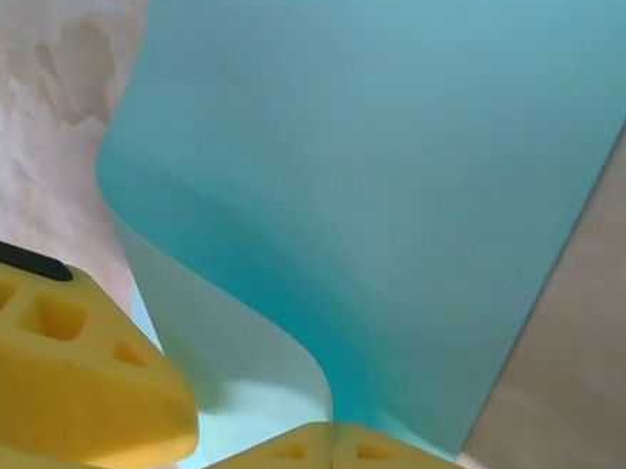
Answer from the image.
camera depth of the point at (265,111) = 4.0 inches
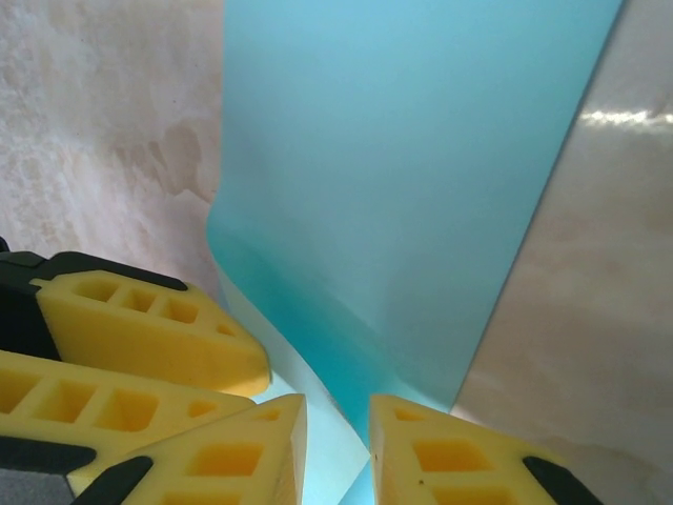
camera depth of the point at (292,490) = 2.9 inches
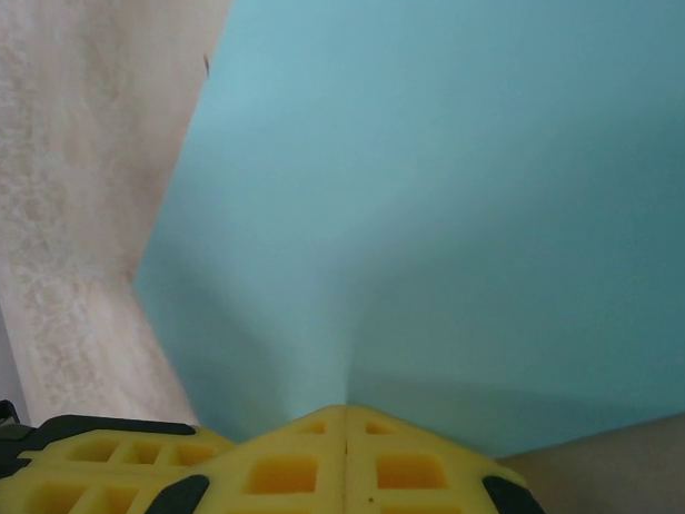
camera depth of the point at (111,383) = 9.6 inches
